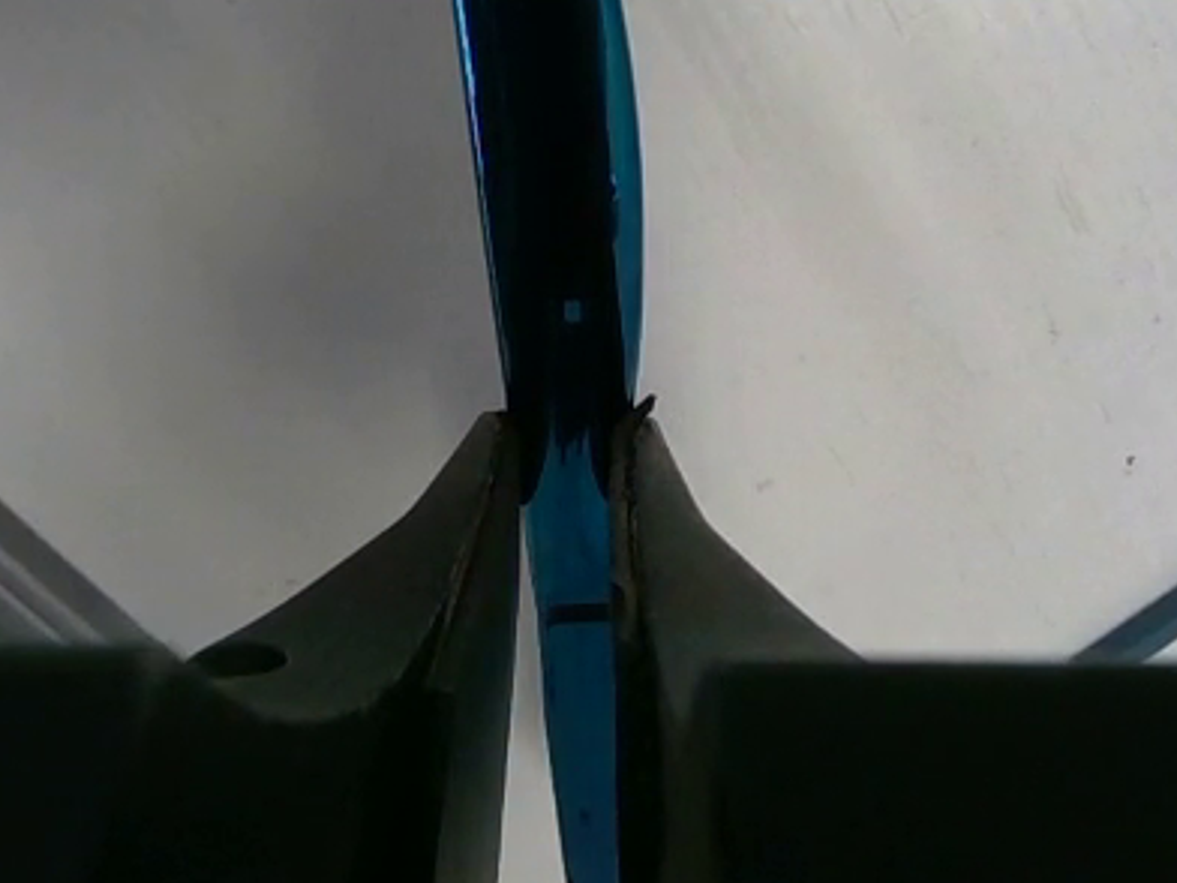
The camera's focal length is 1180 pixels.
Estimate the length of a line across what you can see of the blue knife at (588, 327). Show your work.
Physical size ~ 1.6 cm
Edge pixels: (498, 340), (641, 321)
Size in the image = sqrt((641 - 498)**2 + (340 - 321)**2) = 144 px
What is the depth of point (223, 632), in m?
0.26
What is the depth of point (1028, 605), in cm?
25.1
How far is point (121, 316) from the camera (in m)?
0.22
